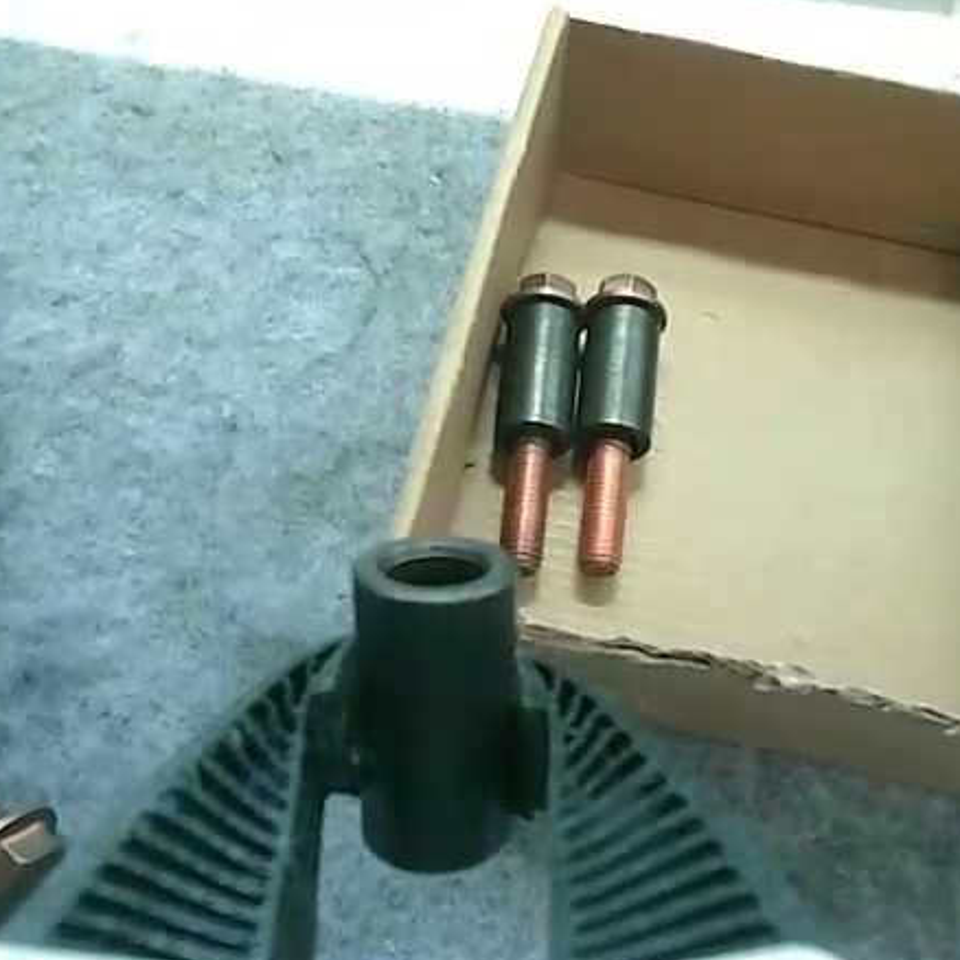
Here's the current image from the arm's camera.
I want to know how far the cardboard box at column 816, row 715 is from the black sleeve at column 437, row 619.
0.101 m
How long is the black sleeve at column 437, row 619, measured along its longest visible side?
0.038 m
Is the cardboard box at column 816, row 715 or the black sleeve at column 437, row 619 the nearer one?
the black sleeve
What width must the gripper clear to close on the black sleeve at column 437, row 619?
0.022 m
